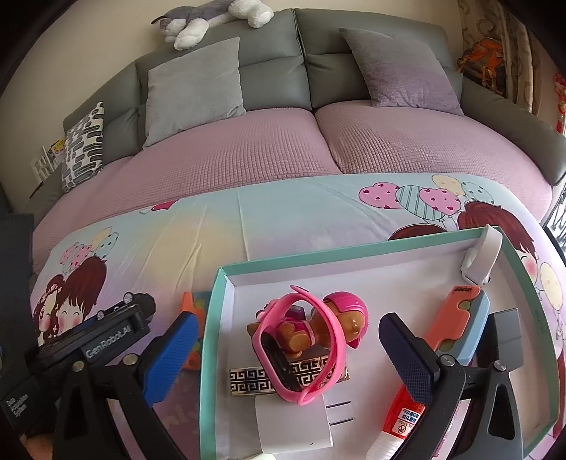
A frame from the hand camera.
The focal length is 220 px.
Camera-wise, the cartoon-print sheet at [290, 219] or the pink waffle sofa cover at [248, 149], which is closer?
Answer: the cartoon-print sheet
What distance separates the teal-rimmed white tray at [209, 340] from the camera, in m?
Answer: about 0.141m
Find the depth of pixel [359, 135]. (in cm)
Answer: about 40.4cm
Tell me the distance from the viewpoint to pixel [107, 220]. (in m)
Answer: about 0.338m
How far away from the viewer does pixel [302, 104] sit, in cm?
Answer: about 70.1cm
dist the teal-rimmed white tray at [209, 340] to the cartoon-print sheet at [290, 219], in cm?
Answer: about 15.3cm
